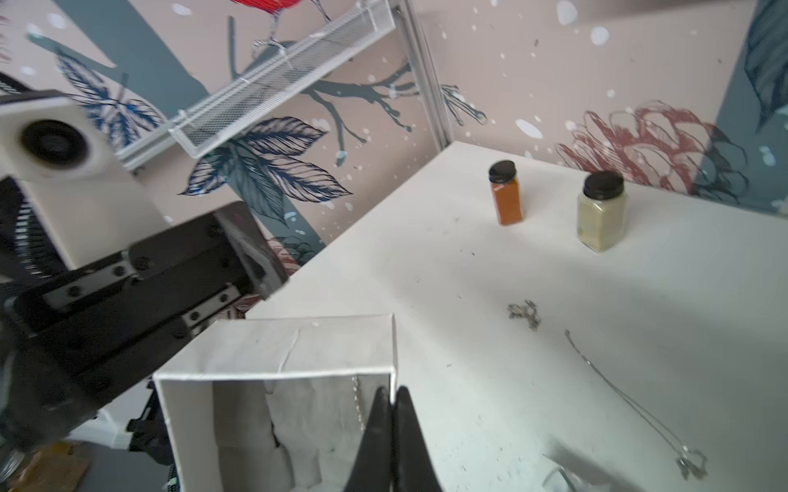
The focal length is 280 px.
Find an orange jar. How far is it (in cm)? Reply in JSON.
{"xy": [505, 185], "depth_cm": 45.4}
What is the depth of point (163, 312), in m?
0.176
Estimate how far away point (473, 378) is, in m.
0.370
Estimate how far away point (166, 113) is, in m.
0.511
